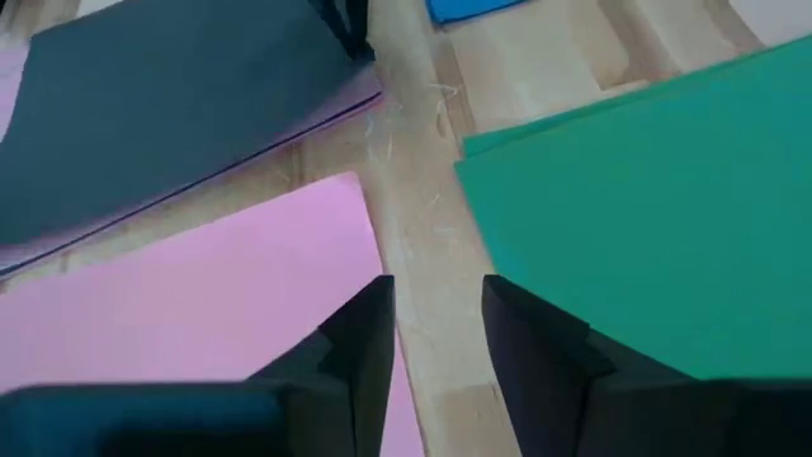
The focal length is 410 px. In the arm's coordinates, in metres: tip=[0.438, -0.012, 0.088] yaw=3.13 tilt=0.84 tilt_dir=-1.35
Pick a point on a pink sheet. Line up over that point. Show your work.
Pink sheet: pixel (187, 311)
Where the gripper would land: (476, 356)
Offset right in the image: about -0.160 m
Offset up in the image: about 0.029 m
Image right, in the arm's axes = (cos(yaw), sin(yaw)) = (cos(3.13), sin(3.13)) = (-1.000, 0.012)
Image up, in the arm's axes = (-sin(yaw), cos(yaw)) = (-0.012, -1.000)
Move = offset right * image right + offset up * image up = -0.160 * (-1.000, 0.012) + 0.029 * (-0.012, -1.000) = (0.160, -0.031) m
Goal = tip + move = (0.438, -0.012) + (0.160, -0.031) = (0.598, -0.043) m
Distance to move = sqrt(0.160^2 + (-0.031)^2) = 0.163 m
Lined up to begin with (within 0.02 m)? 0.163 >= 0.02, so no
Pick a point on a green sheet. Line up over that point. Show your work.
Green sheet: pixel (641, 207)
Where the gripper would land: (476, 356)
Offset right in the image: about 0.085 m
Offset up in the image: about 0.067 m
Image right, in the arm's axes = (cos(yaw), sin(yaw)) = (cos(3.13), sin(3.13)) = (-1.000, 0.012)
Image up, in the arm's axes = (-sin(yaw), cos(yaw)) = (-0.012, -1.000)
Move = offset right * image right + offset up * image up = 0.085 * (-1.000, 0.012) + 0.067 * (-0.012, -1.000) = (-0.086, -0.066) m
Goal = tip + move = (0.438, -0.012) + (-0.086, -0.066) = (0.352, -0.078) m
Distance to move = sqrt((-0.086)^2 + (-0.066)^2) = 0.108 m
Lined up to begin with (within 0.02 m)? 0.108 >= 0.02, so no
